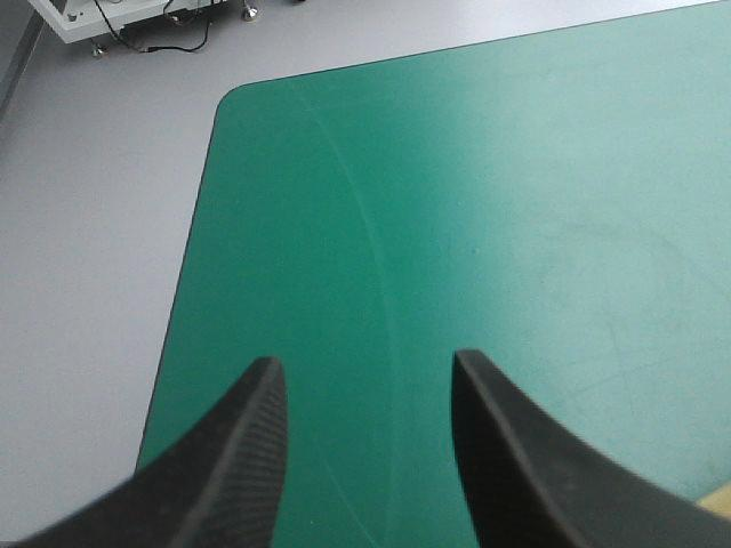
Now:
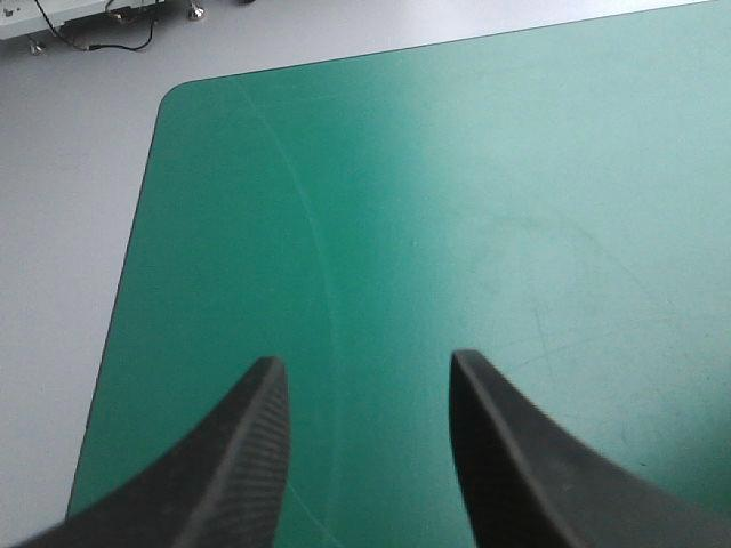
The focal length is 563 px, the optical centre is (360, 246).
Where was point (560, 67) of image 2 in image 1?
[635, 63]
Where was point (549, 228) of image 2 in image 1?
[625, 236]
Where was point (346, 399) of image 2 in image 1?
[405, 412]
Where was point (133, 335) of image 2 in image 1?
[189, 338]
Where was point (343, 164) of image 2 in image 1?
[401, 167]
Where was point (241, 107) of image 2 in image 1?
[297, 109]
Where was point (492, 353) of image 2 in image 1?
[562, 370]
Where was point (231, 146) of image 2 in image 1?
[287, 148]
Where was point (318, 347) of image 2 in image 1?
[375, 357]
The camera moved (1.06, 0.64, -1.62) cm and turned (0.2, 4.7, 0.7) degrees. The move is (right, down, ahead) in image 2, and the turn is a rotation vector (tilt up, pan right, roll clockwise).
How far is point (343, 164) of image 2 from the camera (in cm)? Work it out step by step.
Match in image 1: (401, 167)
Lens distortion: small
Corrected for the turn = (401, 167) rotated by (-0.2, -4.7, -0.7) degrees = (354, 169)
Parallax in x = 354 - 343 = 11 px
Pixels from centre = 354 - 360 = -6 px
Depth = (focal length · move right - pixels from centre · move ahead) / parallax = (563 · 1.06 - (-6) · (-1.62)) / 11 = (596.78 - 9.72) / 11 = 587.06 / 11 = 53.4 cm
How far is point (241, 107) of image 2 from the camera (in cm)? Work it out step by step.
Match in image 1: (297, 109)
Lens distortion: small
Corrected for the turn = (297, 109) rotated by (-0.2, -4.7, -0.7) degrees = (248, 110)
Parallax in x = 248 - 241 = 7 px, too small to triangulate
Depth by eye ≈ 59.3 cm
